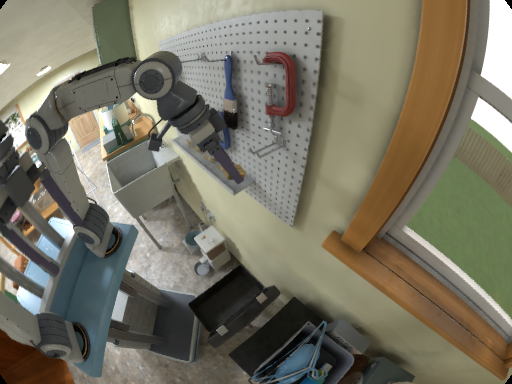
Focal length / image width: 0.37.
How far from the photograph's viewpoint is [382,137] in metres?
0.282

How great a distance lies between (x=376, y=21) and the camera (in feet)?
0.546

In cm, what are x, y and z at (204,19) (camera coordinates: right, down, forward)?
(-16.6, -55.5, 41.4)

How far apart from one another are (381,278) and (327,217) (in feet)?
0.771

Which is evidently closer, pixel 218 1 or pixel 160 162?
pixel 218 1

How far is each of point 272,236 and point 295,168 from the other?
0.454m

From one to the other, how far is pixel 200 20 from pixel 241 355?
147.2cm

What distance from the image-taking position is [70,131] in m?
3.128

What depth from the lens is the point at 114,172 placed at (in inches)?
57.97

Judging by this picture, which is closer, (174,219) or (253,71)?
(253,71)

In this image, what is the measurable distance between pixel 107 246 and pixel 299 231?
2.211ft

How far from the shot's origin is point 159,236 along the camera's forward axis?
1.835 m

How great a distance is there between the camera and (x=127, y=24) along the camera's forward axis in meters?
0.858

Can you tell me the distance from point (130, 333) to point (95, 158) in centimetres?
408.5

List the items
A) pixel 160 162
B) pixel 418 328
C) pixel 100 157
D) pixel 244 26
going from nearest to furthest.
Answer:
pixel 244 26 → pixel 418 328 → pixel 160 162 → pixel 100 157

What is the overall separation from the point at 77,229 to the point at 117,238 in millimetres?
160

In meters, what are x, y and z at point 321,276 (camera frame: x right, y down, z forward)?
(0.270, 0.349, 0.697)

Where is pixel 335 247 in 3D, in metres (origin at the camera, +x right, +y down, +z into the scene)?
(0.214, 0.149, 0.464)

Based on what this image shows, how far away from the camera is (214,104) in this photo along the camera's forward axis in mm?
601

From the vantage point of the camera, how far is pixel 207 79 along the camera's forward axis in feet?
1.805

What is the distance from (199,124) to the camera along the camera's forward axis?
0.277 meters

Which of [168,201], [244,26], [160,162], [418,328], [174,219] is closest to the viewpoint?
[244,26]

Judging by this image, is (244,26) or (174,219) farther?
(174,219)
